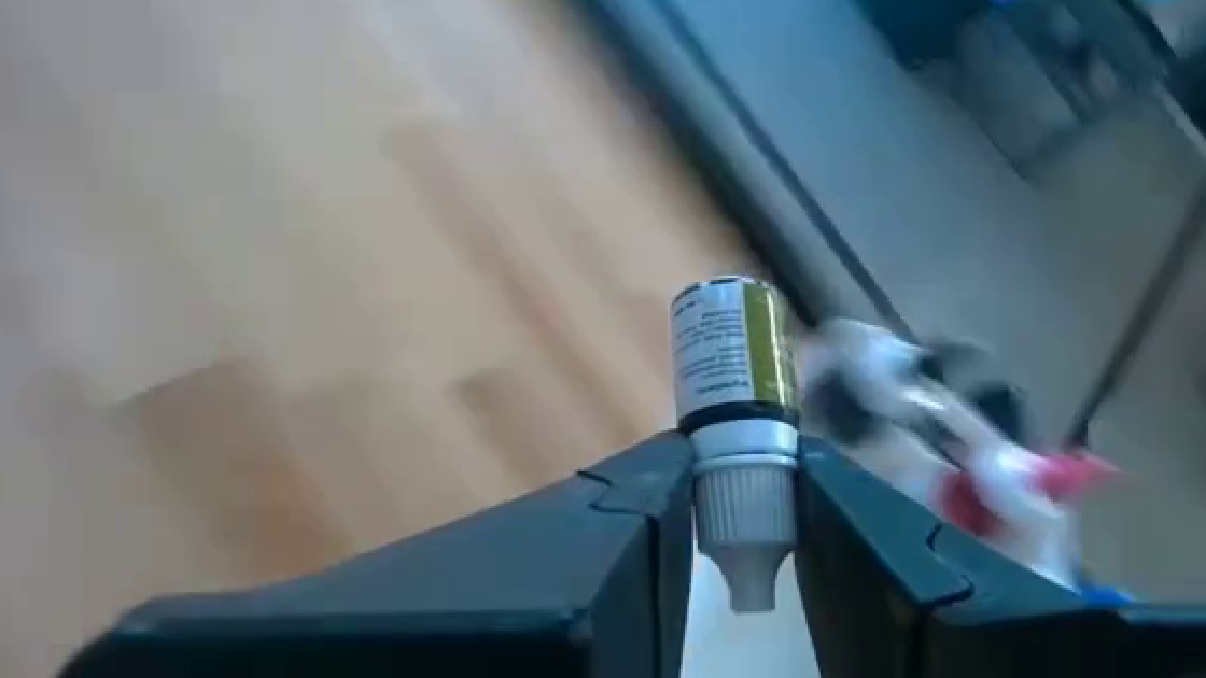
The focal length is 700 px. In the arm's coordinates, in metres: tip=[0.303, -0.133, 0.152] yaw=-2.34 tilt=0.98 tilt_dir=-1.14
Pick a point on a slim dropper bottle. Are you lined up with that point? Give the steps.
Slim dropper bottle: at (728, 364)
Going straight down, the gripper lands at: (748, 463)
Gap right in the image ~ -0.009 m
Gap up in the image ~ 0.009 m
Image right, in the arm's axes = (cos(yaw), sin(yaw)) = (cos(-2.34), sin(-2.34)) = (-0.696, -0.718)
Image up, in the arm's axes = (-sin(yaw), cos(yaw)) = (0.718, -0.696)
Move = gap right * image right + gap up * image up = -0.009 * (-0.696, -0.718) + 0.009 * (0.718, -0.696) = (0.013, 0.000) m
New position = tip + move = (0.303, -0.133) + (0.013, 0.000) = (0.316, -0.133) m
Length of the move = sqrt(0.013**2 + 0.000**2) = 0.013 m
Lined up (within 0.02 m)? 0.013 < 0.02, so yes
